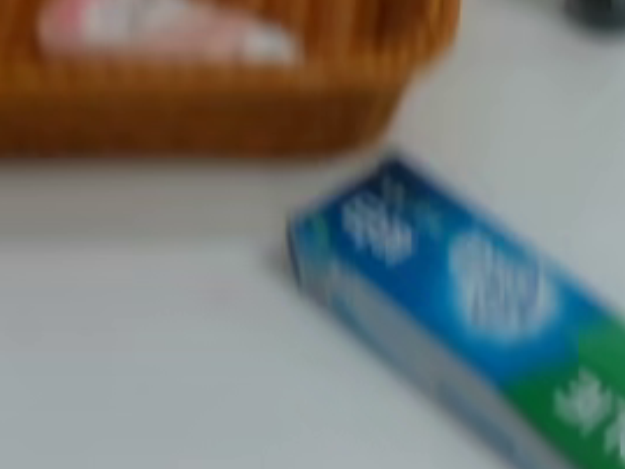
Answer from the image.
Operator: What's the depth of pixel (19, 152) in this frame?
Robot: 62.2 centimeters
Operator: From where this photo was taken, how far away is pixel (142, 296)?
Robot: 57.6 centimeters
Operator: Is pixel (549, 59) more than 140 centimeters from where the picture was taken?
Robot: no
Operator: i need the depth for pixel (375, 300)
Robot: 51.8 centimeters
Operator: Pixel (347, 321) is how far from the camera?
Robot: 54.7 centimeters
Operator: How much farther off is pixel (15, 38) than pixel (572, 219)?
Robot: 9.4 centimeters
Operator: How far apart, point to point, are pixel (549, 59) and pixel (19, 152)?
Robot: 24.0 centimeters
